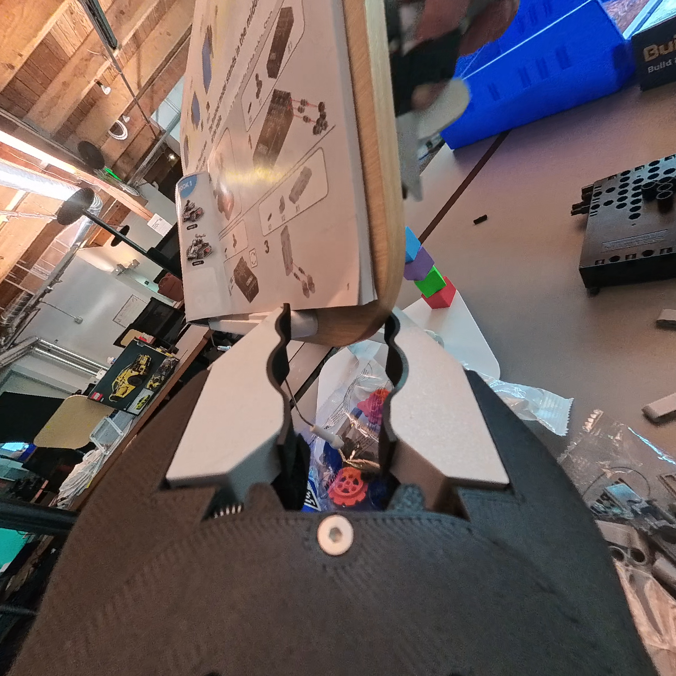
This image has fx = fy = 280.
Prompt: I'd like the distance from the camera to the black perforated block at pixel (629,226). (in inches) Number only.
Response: 8.3

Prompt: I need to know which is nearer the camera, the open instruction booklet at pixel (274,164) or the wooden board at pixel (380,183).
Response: wooden board

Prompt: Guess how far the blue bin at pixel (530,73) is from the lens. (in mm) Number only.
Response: 361

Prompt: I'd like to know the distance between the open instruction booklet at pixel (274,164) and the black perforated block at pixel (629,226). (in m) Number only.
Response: 0.258

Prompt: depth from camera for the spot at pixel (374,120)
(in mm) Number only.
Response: 100

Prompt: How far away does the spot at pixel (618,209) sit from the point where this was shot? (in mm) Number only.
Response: 224

